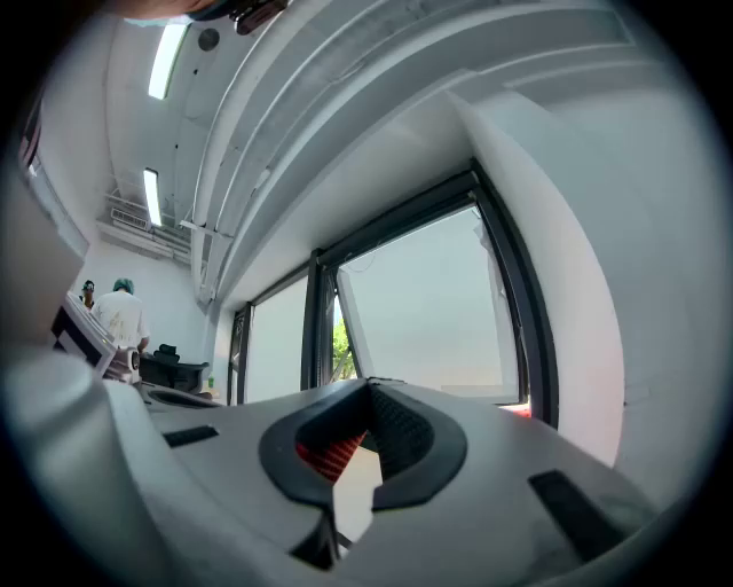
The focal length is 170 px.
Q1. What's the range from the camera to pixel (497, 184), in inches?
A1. ~14.4 in

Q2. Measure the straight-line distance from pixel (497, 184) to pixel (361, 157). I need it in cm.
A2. ~42.7 cm

